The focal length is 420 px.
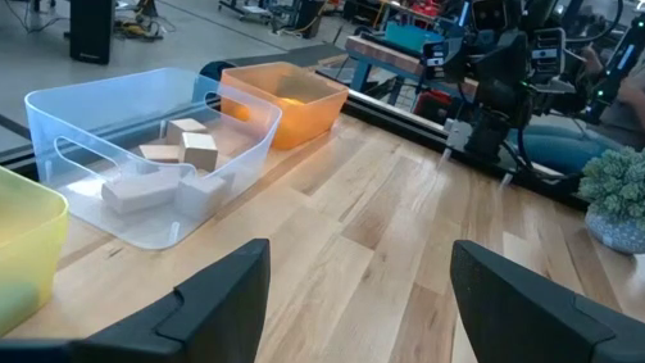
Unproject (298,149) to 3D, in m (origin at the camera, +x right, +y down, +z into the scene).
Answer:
(-0.032, -0.043, 0.558)

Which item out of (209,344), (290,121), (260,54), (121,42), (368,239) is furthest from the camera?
(260,54)

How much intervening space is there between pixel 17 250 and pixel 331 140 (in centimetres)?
45.9

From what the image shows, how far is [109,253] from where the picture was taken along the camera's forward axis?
29.9cm

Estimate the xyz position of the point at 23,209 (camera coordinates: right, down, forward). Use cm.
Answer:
(-17.7, 1.7, 24.7)

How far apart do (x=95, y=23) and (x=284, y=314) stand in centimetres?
323.7

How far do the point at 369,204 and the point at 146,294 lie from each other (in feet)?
0.885

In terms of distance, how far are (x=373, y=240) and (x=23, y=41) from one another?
3436mm

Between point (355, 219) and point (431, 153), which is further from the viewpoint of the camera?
point (431, 153)

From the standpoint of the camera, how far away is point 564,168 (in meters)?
0.702

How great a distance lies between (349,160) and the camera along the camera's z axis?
1.876 ft

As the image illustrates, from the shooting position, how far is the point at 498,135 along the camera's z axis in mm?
678

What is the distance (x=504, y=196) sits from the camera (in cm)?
62.1

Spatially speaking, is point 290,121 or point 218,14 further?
point 218,14

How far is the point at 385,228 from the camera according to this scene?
0.438 meters

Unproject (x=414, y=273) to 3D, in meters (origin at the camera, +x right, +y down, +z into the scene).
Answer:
(0.086, 0.086, 0.383)

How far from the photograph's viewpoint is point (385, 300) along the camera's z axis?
0.338 metres

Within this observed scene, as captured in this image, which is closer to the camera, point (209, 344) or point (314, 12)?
point (209, 344)

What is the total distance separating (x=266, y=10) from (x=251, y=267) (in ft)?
19.720

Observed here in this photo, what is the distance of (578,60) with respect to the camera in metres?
0.522

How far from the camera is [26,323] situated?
23.5cm

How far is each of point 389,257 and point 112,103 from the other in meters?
0.295

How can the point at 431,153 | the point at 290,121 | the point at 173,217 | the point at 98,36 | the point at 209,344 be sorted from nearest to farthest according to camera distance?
the point at 209,344 → the point at 173,217 → the point at 290,121 → the point at 431,153 → the point at 98,36
